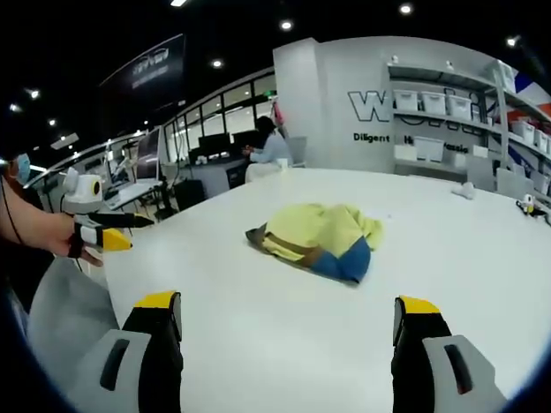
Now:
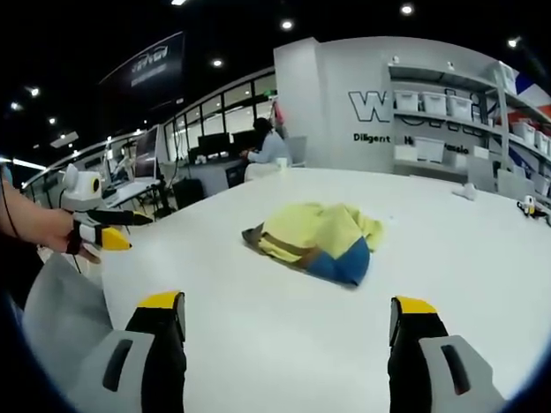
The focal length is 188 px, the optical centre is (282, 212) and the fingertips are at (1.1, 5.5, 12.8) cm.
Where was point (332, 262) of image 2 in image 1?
[335, 260]
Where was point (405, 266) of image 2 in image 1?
[405, 264]
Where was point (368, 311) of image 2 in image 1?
[370, 309]
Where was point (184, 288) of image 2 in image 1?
[181, 287]
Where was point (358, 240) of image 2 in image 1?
[358, 239]
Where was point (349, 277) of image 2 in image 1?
[350, 275]
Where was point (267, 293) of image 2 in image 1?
[272, 291]
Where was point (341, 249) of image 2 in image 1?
[342, 248]
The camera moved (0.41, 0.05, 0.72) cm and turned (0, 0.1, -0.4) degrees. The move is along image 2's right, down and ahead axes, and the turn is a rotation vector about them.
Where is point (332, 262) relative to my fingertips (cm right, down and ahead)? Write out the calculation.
Same point in image 1: (335, 260)
Lens distortion: small
Corrected for the turn = (335, 260) rotated by (0, -0.1, 0.4) degrees = (334, 260)
Parallax in x = 334 − 332 = 2 px, too small to triangulate
Depth by eye ≈ 29.2 cm
Right of the camera ≈ 8.1 cm
Down from the camera ≈ 8.2 cm
From the fingertips = (right, down, depth) − fingertips = (8.1, 8.2, 29.2) − (1.1, 5.5, 12.8) = (7.0, 2.7, 16.4) cm
Between the fingers? no
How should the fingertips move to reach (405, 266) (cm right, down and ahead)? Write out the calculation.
Same point in image 1: (405, 264)
Lens distortion: too large to triangulate
Depth by eye ≈ 27.2 cm
Right of the camera ≈ 21.9 cm
Down from the camera ≈ 9.6 cm
From the fingertips = (right, down, depth) − fingertips = (21.9, 9.6, 27.2) − (1.1, 5.5, 12.8) = (20.8, 4.1, 14.4) cm
Between the fingers? no
